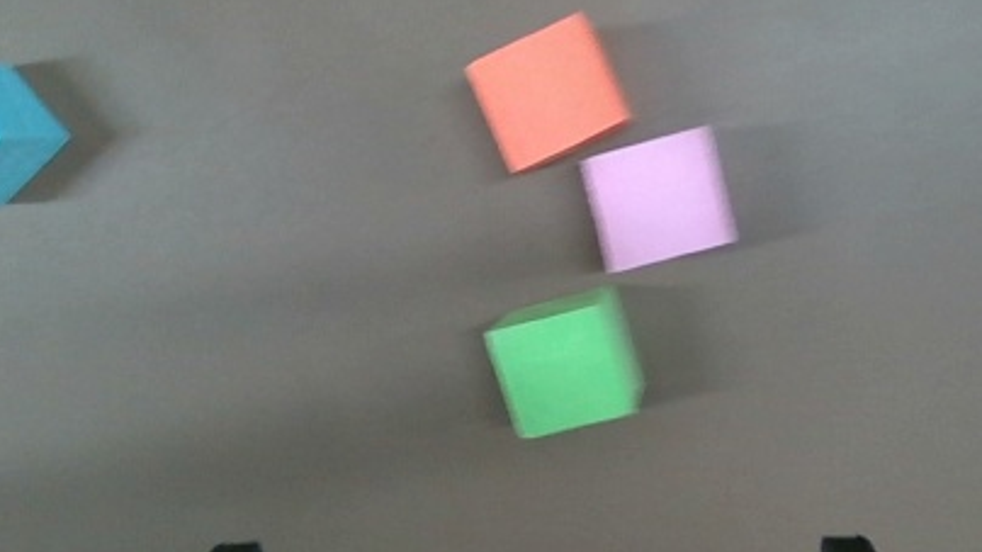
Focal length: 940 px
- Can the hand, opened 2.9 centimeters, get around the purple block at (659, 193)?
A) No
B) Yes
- A
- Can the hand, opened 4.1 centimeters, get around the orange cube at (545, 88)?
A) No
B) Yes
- A
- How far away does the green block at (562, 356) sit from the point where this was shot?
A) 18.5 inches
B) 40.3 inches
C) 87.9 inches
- A
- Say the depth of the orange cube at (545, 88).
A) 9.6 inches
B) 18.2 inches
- B
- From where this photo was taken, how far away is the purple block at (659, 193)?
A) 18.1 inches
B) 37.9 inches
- A
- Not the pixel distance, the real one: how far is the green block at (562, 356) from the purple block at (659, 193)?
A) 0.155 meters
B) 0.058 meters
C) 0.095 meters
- C
